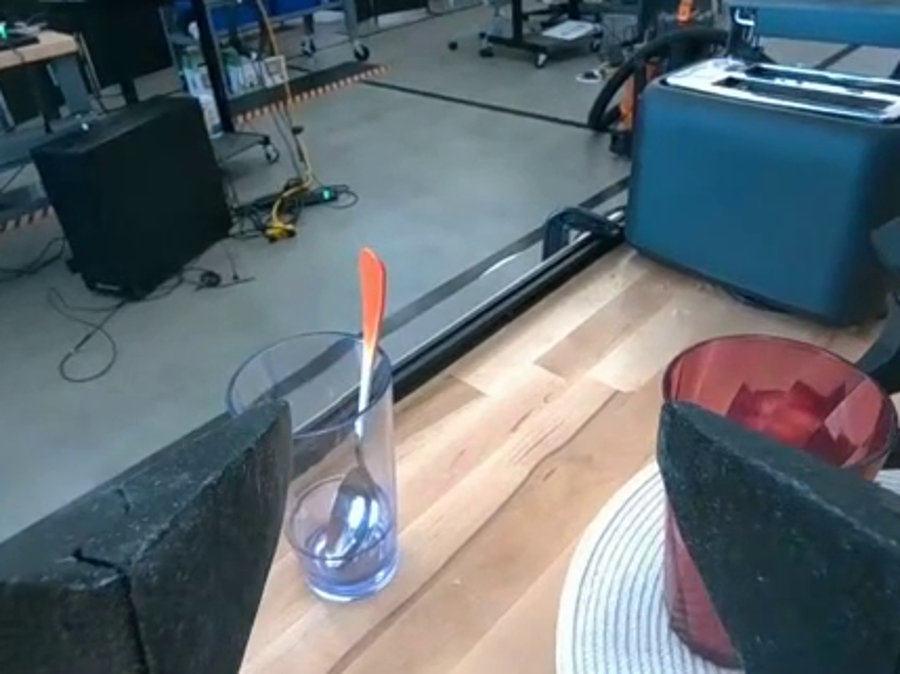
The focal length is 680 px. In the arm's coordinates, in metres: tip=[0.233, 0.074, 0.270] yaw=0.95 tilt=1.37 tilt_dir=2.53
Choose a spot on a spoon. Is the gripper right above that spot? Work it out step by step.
Spoon: at (359, 500)
Going straight down, the gripper lands: below the picture
Offset right in the picture ≈ -0.053 m
Offset up in the picture ≈ 0.174 m
Picture right, in the arm's axes = (cos(yaw), sin(yaw)) = (cos(0.95), sin(0.95)) = (0.582, 0.813)
Picture up, in the arm's axes = (-sin(yaw), cos(yaw)) = (-0.813, 0.582)
Move = offset right × picture right + offset up × picture up = -0.053 × (0.582, 0.813) + 0.174 × (-0.813, 0.582) = (-0.172, 0.058) m
Target = tip + move = (0.233, 0.074) + (-0.172, 0.058) = (0.061, 0.132) m
Length of the move = √((-0.172)² + 0.058²) = 0.182 m
Lined up (within 0.02 m)? 0.182 ≥ 0.02, so no
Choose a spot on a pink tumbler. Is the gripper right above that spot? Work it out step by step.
Pink tumbler: at (770, 381)
Going straight down, the gripper lands: below the picture
Offset right in the picture ≈ 0.152 m
Offset up in the picture ≈ 0.176 m
Picture right, in the arm's axes = (cos(yaw), sin(yaw)) = (cos(0.95), sin(0.95)) = (0.582, 0.813)
Picture up, in the arm's axes = (-sin(yaw), cos(yaw)) = (-0.813, 0.582)
Move = offset right × picture right + offset up × picture up = 0.152 × (0.582, 0.813) + 0.176 × (-0.813, 0.582) = (-0.055, 0.226) m
Target = tip + move = (0.233, 0.074) + (-0.055, 0.226) = (0.178, 0.300) m
Length of the move = √((-0.055)² + 0.226²) = 0.233 m
Lined up (within 0.02 m)? 0.233 ≥ 0.02, so no
